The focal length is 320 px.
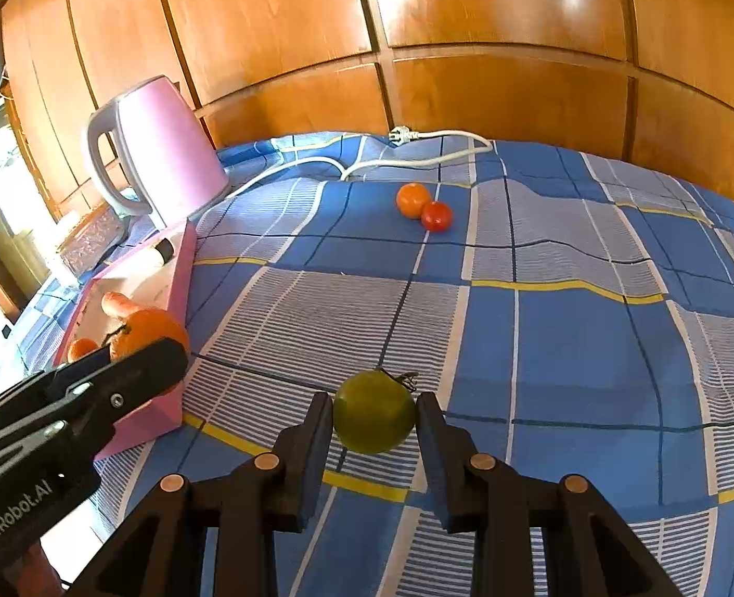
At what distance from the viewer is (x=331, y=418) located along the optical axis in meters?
0.110

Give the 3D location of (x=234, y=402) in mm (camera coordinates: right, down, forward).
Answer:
(-83, 64, 180)

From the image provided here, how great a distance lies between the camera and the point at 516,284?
21.2 centimetres

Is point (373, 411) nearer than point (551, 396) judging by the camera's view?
Yes

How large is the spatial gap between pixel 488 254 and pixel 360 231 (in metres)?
0.120

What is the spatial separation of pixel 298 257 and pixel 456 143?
0.895 ft

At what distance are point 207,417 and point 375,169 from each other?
0.329m

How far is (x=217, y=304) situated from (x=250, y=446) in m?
0.142

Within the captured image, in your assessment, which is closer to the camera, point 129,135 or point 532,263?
point 532,263

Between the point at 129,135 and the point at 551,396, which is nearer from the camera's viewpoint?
the point at 551,396

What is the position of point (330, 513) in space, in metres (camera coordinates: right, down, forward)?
(-0.018, 0.100, 0.124)

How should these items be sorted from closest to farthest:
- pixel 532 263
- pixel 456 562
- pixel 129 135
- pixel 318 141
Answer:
1. pixel 456 562
2. pixel 532 263
3. pixel 129 135
4. pixel 318 141

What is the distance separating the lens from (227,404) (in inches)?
7.10

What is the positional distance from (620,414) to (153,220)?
576 millimetres

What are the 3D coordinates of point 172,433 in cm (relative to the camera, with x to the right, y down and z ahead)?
(-12.8, 8.6, 16.8)

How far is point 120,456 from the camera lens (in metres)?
0.157

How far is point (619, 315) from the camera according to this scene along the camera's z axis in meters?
0.171

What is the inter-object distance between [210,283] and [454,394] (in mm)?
242

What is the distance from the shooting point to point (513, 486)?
0.205ft

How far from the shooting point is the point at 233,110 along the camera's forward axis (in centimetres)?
49.5

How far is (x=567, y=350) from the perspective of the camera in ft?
0.537

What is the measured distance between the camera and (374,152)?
43.0 cm

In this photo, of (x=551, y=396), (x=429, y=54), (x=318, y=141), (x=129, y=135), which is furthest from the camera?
(x=318, y=141)
